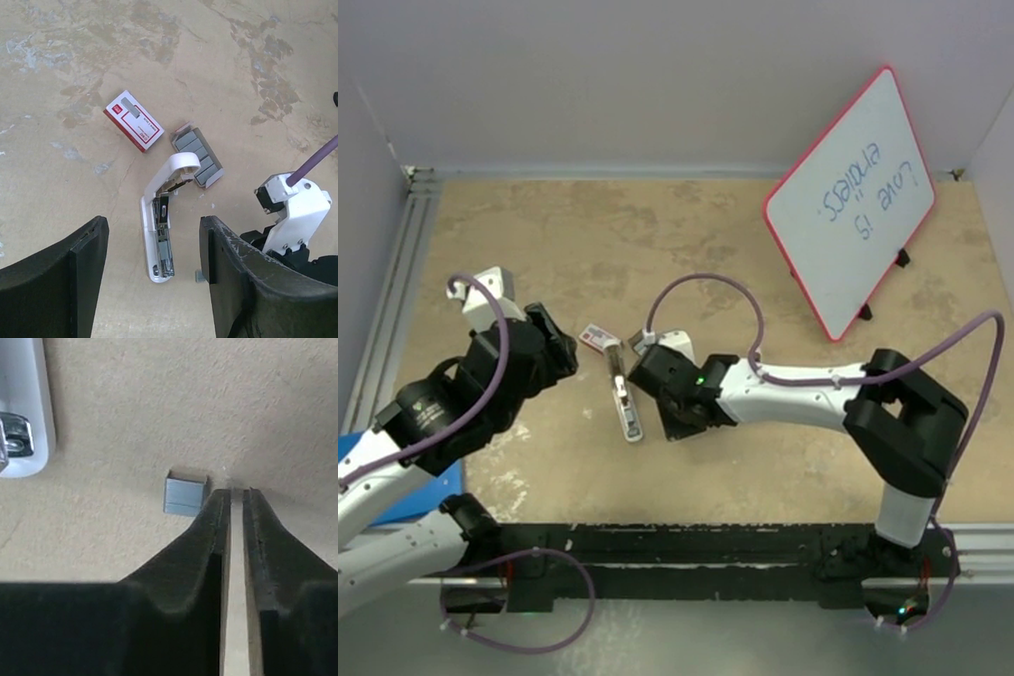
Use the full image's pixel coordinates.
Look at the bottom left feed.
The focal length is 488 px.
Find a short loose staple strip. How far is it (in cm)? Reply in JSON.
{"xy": [187, 491], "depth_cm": 15.5}
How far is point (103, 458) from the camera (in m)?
0.154
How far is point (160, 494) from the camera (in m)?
0.159
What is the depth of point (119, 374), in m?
0.141
